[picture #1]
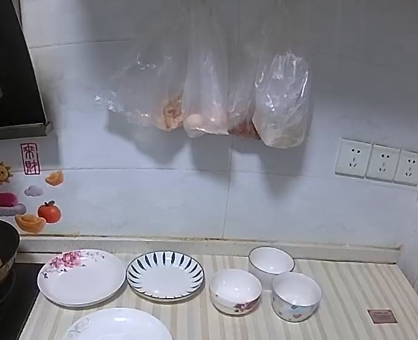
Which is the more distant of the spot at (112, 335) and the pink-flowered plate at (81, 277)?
The pink-flowered plate at (81, 277), I'd say.
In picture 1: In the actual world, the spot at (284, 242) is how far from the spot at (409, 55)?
Best guess: 60.1 cm.
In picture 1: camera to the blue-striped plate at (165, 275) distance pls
I'd estimate 85.8 cm.
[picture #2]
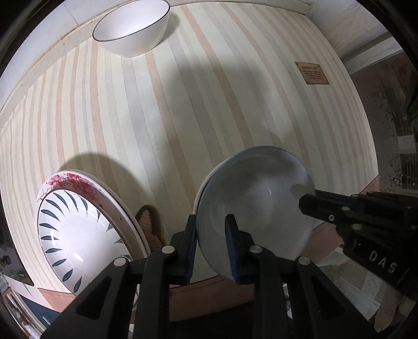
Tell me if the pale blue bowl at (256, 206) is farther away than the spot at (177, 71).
no
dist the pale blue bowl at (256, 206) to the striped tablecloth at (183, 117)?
Approximately 12.8 cm.
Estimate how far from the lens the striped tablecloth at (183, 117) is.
Somewhere near 17.9 cm.
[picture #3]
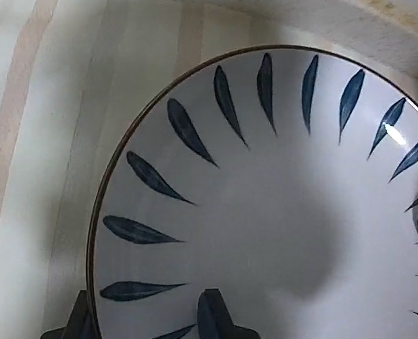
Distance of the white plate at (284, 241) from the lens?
It's 16.2 cm away.
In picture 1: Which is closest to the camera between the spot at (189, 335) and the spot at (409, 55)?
Should be the spot at (189, 335).
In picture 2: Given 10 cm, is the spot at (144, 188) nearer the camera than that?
no
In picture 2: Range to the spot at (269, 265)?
6.1 cm, roughly.
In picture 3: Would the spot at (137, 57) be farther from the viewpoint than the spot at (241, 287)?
yes
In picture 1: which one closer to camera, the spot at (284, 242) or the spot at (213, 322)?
The closer one is the spot at (213, 322).
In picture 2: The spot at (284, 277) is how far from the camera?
About 5.9 cm from the camera.
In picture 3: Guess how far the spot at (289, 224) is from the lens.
The camera is 16.4 cm from the spot at (289, 224).
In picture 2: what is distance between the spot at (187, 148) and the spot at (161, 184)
5.1 cm or so.
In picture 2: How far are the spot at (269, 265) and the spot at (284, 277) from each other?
The distance is about 1.2 cm.
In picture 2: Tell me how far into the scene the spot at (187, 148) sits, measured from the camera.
18.1 cm or so.
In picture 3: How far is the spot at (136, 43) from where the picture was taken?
I'd estimate 18.8 cm.
